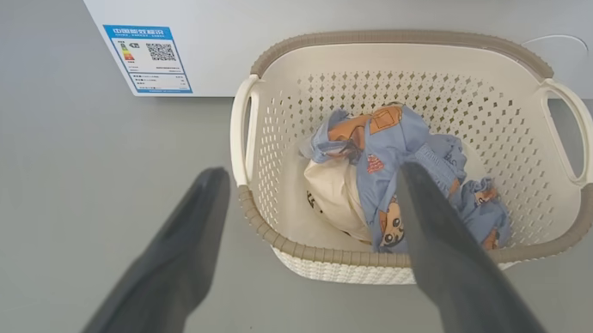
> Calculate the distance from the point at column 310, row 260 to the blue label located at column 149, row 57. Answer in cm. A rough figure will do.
Approximately 28 centimetres
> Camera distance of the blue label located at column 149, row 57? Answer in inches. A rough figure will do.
Approximately 17 inches
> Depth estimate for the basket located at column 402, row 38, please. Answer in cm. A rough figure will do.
Approximately 40 centimetres
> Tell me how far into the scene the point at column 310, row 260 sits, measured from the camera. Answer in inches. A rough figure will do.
Approximately 12 inches
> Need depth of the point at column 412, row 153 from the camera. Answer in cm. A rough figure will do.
Approximately 39 centimetres
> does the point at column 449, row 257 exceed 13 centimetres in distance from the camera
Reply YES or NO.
NO
